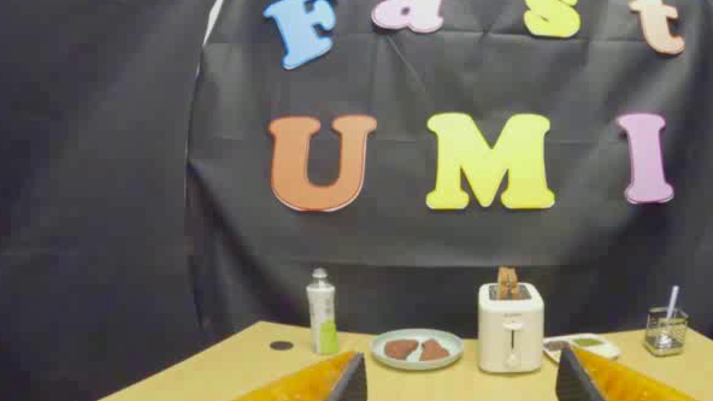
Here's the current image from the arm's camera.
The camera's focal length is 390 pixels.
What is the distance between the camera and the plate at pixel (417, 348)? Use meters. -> Roughly 0.768 m
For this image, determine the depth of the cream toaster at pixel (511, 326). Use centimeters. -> Roughly 61.8 cm
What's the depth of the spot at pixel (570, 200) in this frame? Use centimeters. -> Roughly 91.1 cm
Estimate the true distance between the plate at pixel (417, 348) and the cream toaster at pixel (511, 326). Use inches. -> Roughly 9.2 in
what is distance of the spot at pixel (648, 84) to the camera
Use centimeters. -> Roughly 88.1 cm
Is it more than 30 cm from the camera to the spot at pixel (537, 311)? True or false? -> True
